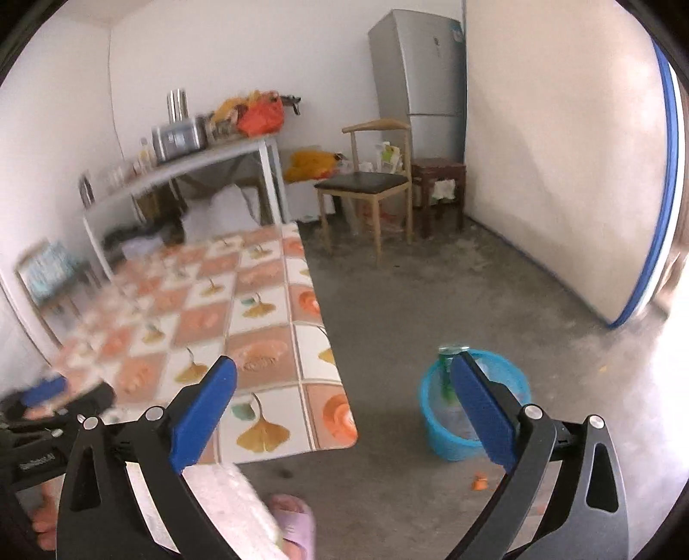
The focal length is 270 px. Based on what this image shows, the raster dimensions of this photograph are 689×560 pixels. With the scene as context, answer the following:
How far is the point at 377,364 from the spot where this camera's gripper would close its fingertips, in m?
0.762

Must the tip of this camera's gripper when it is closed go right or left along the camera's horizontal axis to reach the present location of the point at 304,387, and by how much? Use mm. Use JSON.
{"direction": "left", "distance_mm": 40}

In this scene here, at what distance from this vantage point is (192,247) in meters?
0.657

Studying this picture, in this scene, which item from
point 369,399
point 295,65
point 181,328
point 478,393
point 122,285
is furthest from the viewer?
point 295,65

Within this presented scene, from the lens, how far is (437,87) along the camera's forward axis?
1438 millimetres

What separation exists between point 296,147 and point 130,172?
1438 mm

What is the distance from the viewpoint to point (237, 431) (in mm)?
214

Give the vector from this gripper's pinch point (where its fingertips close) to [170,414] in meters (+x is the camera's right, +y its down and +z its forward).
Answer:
(-0.056, 0.005, -0.065)

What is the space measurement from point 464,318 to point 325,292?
62.7 cm

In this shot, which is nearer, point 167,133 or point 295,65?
point 167,133

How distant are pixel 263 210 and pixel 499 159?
156.8 centimetres

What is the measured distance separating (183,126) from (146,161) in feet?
2.158

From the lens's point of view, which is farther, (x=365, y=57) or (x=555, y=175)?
(x=365, y=57)

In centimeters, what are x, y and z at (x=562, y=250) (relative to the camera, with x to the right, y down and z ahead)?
(109.1, -17.0, 96.6)

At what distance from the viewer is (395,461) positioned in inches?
22.33

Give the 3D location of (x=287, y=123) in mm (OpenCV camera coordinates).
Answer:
(-472, -1397, 1964)

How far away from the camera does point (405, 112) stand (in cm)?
159.6

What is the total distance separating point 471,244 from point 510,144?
26.28 inches

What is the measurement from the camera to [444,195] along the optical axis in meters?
1.408

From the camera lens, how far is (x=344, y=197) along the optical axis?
64.24 inches

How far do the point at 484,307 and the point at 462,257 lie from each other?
426mm

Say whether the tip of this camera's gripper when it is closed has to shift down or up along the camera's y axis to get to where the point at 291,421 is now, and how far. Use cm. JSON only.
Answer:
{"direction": "down", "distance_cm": 9.2}

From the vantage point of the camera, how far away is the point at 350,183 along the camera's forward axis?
50.51 inches

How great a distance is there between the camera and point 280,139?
203.5 cm

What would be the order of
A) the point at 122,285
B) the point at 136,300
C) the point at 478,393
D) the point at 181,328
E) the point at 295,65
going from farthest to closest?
the point at 295,65 → the point at 122,285 → the point at 136,300 → the point at 181,328 → the point at 478,393

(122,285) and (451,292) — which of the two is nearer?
(122,285)

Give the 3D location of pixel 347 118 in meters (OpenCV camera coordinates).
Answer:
(0.048, -1.487, 2.035)
